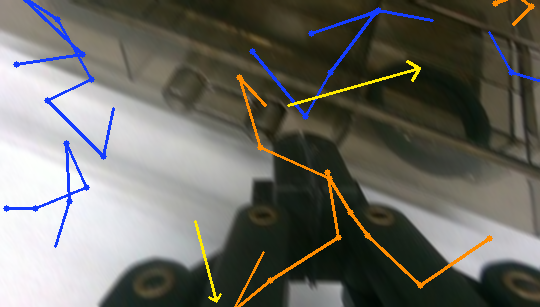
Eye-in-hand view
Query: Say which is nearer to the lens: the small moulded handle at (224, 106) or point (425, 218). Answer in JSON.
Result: {"answer": "small moulded handle at (224, 106)"}
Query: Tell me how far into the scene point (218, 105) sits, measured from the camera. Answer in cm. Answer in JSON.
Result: {"answer_cm": 9.1}
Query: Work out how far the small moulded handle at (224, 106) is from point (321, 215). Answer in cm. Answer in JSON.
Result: {"answer_cm": 3.9}
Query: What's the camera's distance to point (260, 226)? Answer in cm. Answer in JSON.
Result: {"answer_cm": 6.7}
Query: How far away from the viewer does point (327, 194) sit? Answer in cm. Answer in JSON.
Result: {"answer_cm": 7.3}
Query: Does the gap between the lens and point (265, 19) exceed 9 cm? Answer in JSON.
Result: {"answer": true}
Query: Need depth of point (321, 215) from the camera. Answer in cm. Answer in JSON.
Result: {"answer_cm": 7.4}
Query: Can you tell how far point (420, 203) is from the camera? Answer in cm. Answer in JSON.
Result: {"answer_cm": 15.3}
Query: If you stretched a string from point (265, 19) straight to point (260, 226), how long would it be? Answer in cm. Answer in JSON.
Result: {"answer_cm": 13.2}
